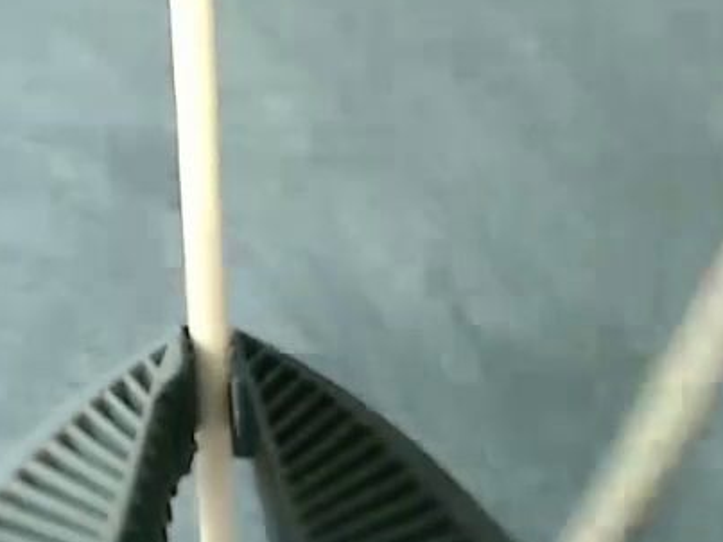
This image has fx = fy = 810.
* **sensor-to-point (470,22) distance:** 7.6 in.
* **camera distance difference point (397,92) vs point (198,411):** 2.5 in.
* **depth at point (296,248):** 7.1 in.
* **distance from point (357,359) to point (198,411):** 2.2 in.
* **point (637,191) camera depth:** 7.2 in.
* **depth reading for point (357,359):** 6.9 in.
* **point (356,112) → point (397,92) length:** 0.4 in.
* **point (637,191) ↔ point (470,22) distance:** 2.1 in.
